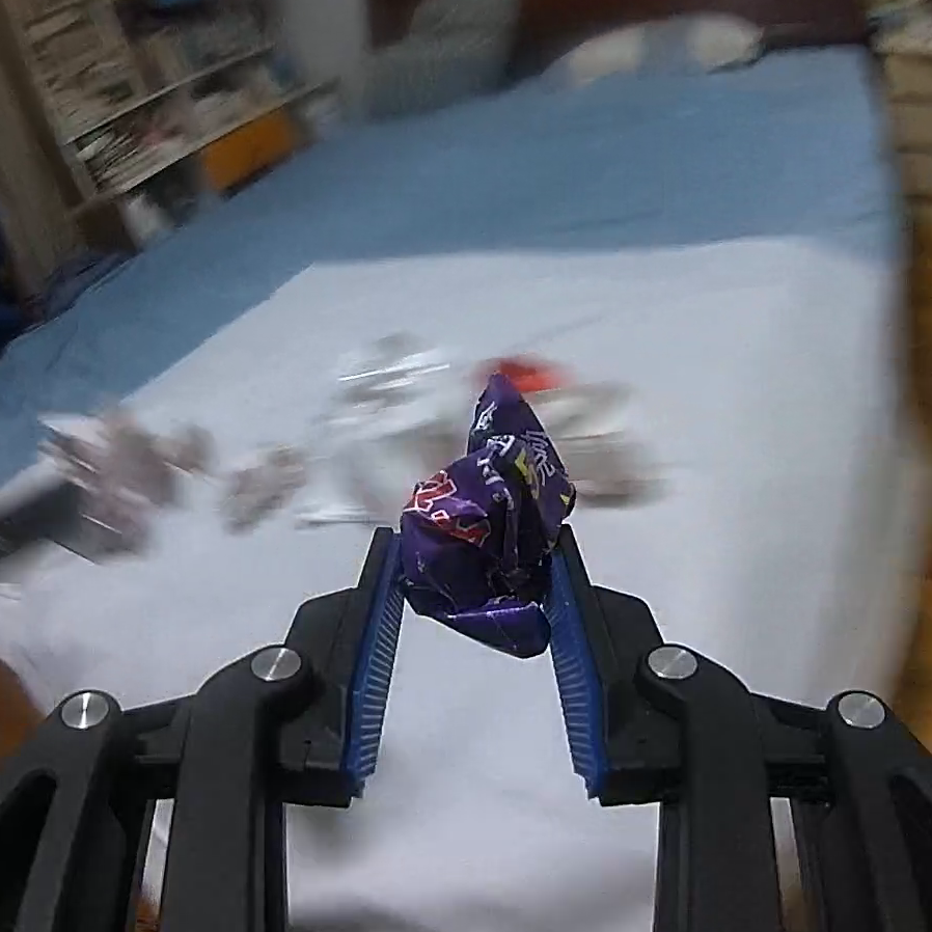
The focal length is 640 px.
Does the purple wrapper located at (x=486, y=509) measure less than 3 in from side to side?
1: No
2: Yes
2: Yes

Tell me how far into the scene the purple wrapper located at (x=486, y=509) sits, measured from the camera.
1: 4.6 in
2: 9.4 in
1: 4.6 in

